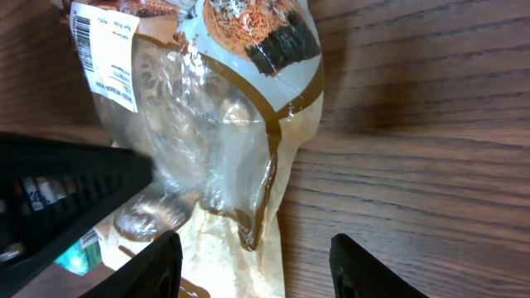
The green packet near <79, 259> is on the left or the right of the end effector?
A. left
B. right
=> A. left
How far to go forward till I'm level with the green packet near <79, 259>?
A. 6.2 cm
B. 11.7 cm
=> A. 6.2 cm
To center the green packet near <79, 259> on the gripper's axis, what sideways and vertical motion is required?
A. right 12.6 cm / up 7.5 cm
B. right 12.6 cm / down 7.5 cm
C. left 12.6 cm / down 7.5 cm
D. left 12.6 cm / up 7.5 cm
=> C. left 12.6 cm / down 7.5 cm
